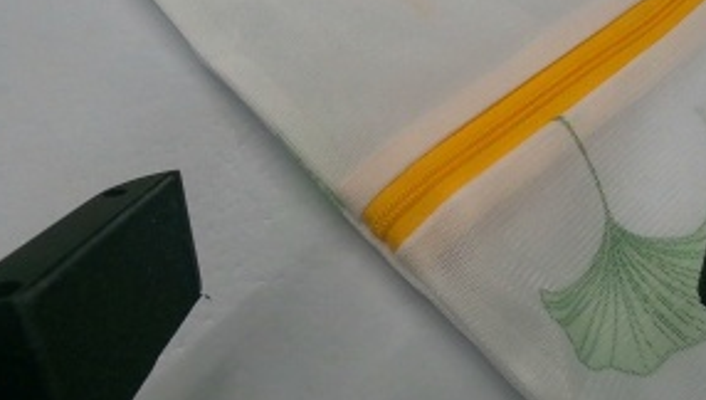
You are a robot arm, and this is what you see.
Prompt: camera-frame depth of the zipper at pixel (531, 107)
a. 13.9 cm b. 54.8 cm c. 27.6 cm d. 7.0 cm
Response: a

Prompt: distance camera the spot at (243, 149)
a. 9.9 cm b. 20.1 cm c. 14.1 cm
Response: c

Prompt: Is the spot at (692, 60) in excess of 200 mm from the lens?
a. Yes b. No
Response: b

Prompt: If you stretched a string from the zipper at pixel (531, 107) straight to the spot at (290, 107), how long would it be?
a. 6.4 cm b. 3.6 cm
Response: a

